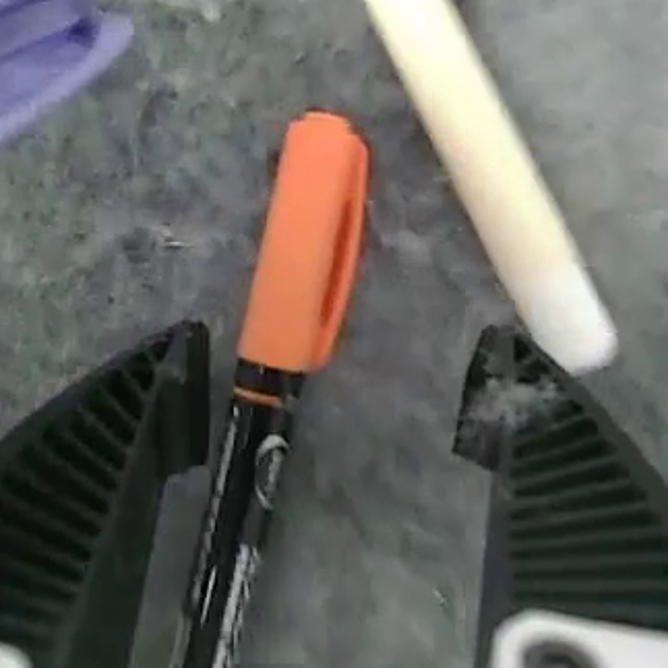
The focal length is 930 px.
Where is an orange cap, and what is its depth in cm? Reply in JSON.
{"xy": [315, 216], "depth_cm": 14.9}
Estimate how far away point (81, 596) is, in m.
0.085
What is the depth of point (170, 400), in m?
0.119
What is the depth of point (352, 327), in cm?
15.5
